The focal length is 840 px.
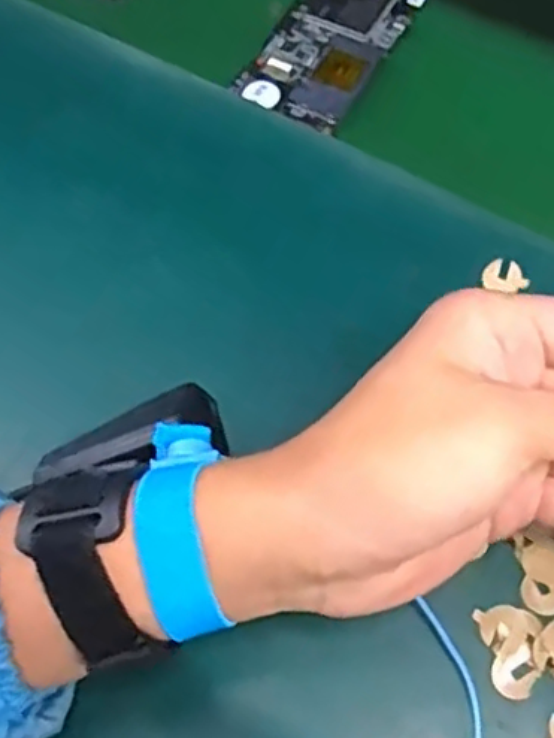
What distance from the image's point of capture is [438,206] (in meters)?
0.40

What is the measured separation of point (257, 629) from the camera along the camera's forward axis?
320mm

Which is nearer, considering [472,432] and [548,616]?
[472,432]

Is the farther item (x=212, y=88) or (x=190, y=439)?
(x=212, y=88)

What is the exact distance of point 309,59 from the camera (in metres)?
0.47

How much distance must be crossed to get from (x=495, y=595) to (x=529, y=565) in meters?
0.02

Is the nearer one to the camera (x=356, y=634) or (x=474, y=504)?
(x=474, y=504)

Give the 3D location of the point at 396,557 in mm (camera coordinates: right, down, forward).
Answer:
(35, 55, 242)

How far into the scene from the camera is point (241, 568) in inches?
9.61

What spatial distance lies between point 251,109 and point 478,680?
305 mm

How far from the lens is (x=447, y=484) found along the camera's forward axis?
0.772 ft

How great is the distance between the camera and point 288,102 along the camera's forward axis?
0.45 meters

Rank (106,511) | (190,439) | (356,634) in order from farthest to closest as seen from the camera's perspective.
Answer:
(356,634) > (190,439) > (106,511)

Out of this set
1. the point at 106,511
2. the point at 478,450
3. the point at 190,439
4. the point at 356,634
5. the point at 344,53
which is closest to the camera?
the point at 478,450

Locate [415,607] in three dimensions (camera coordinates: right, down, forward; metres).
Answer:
(0.053, 0.090, 0.314)

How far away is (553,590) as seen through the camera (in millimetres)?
318

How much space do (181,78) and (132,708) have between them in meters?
0.32

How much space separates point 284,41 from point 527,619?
332 mm

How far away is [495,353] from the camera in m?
0.26

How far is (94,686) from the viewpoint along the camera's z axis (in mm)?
316

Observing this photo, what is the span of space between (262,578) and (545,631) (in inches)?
5.04

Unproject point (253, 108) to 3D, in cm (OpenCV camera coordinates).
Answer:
(-1.3, -14.0, 45.0)
